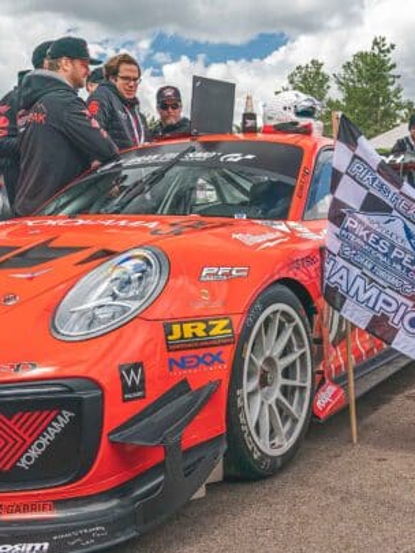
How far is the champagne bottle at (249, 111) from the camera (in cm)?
458.6
